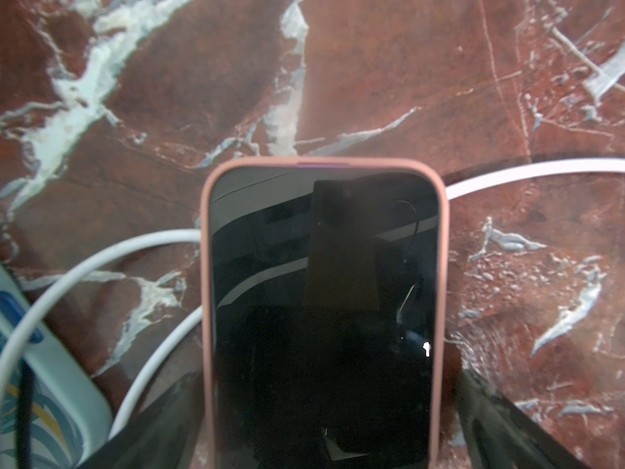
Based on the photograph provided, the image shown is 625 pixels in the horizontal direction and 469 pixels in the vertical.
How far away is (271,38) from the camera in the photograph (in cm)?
9.5

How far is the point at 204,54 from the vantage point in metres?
0.097

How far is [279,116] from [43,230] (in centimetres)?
9.7

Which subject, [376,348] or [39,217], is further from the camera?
[39,217]

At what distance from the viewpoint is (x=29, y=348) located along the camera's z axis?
9.6 centimetres

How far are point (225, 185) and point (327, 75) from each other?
0.171ft

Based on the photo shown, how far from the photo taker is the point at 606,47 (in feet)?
0.282

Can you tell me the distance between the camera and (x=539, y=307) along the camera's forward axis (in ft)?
0.300

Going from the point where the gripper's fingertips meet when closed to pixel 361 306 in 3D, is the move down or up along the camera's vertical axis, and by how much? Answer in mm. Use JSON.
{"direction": "up", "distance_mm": 28}

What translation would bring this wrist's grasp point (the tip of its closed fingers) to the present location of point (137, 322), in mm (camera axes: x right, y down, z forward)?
(-72, -19, 8)

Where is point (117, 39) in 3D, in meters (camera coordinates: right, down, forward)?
(-0.071, -0.067, 0.100)

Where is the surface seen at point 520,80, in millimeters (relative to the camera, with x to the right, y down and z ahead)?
(74, -52, 89)

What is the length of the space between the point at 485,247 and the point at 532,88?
0.055 meters

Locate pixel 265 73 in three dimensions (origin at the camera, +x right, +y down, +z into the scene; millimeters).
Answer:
(-17, -55, 96)

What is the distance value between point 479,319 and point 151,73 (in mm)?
147

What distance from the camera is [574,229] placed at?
0.293 ft

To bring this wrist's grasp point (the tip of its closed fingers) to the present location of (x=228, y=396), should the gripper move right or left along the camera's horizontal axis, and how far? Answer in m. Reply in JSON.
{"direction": "left", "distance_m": 0.034}

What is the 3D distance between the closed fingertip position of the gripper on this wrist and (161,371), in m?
0.063

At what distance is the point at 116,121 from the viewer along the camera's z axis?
10.1 cm

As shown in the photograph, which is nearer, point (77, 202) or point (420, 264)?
point (420, 264)

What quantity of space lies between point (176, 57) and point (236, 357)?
0.101m

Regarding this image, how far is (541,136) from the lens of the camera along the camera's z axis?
0.089m

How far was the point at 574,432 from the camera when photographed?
9.2 cm

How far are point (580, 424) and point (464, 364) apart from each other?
0.159ft
